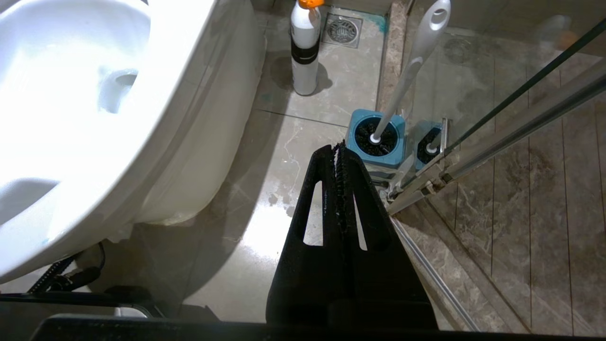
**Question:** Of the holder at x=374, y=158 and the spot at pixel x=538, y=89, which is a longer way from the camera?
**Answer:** The holder at x=374, y=158

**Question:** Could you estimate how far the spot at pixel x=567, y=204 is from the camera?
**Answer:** Roughly 27.0 inches

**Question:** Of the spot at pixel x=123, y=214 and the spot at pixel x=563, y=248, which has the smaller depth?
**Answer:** The spot at pixel x=123, y=214

